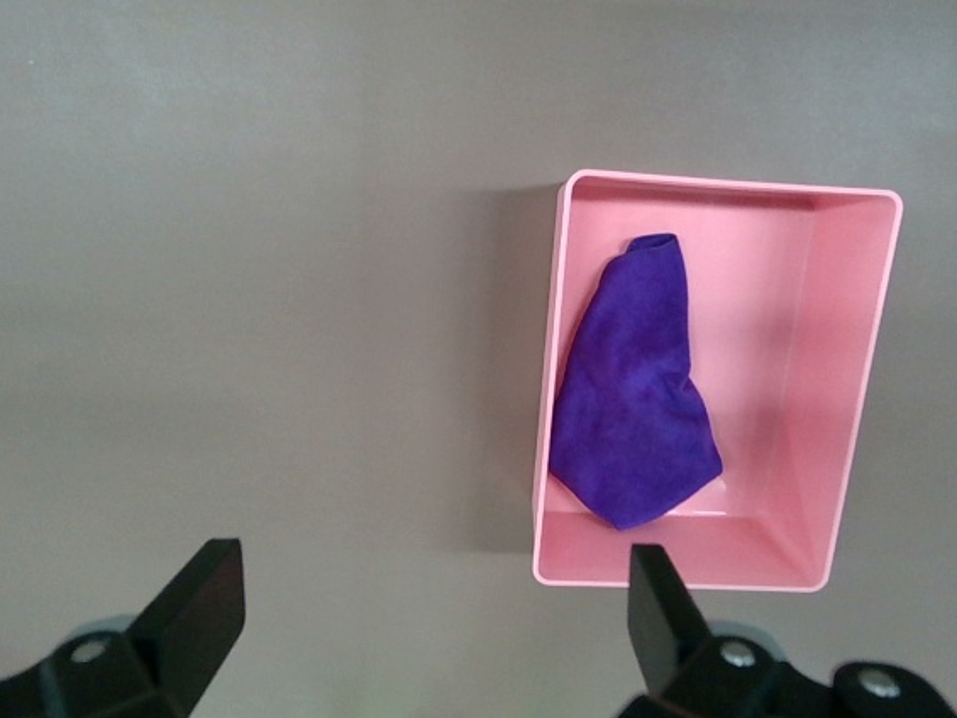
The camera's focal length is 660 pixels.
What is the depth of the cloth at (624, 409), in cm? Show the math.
Real span ≈ 22.2 cm
Edges: (599, 278), (646, 521)
Span in the image = √((646 − 599)² + (521 − 278)²) = 248 px
Distance = focal length × real span / span in the image = 660 × 22.2 / 248 = 59.1 cm
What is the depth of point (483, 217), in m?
0.551
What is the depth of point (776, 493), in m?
0.599
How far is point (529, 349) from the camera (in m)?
0.579
